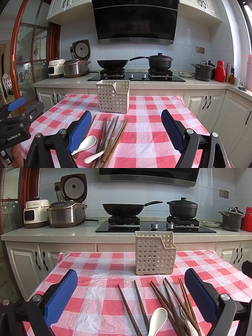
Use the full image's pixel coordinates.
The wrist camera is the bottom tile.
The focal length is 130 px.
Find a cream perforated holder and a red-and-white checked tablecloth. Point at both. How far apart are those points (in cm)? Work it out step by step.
Cream perforated holder: pixel (154, 256), depth ≈ 43.9 cm
Red-and-white checked tablecloth: pixel (94, 322), depth ≈ 23.5 cm
Offset across the image ≈ 20.4 cm
Depth offset = 43.9 - 23.5 = 20.4 cm
Distance = √(offset across the image² + depth offset²) = √(20.4² + 20.4²) = 28.8 cm
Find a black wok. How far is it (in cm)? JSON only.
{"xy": [123, 210], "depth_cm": 83.1}
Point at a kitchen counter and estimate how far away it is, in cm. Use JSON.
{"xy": [69, 232], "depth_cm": 69.5}
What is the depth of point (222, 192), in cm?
122.2
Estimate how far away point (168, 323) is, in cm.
23.5
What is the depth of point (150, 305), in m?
0.302
